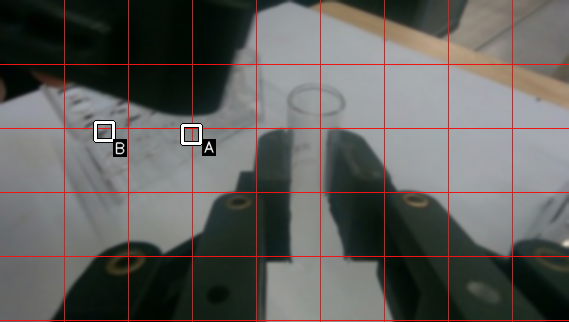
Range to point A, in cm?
26.5 centimetres.

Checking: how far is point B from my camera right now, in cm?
20.7 centimetres.

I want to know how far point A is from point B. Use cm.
7.2 centimetres.

